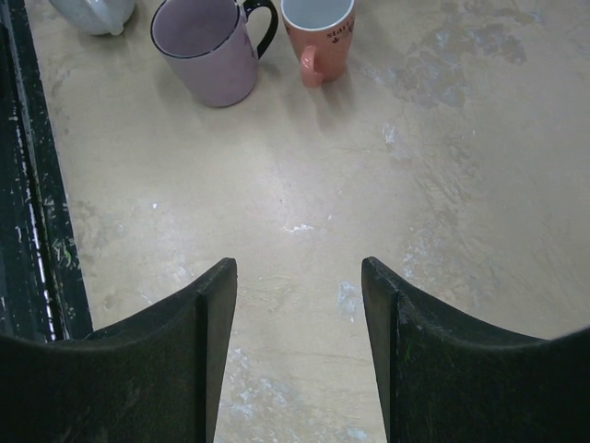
depth reading for the purple mug at x=201, y=37 (centimeters): 39.3
the white mug at x=97, y=17 lateral side: left
L/R offset to the cup at x=314, y=37 (centimeters; positive means right): +1.4
sideways alignment to the purple mug at x=201, y=37 (centimeters; count right as positive): -10.8
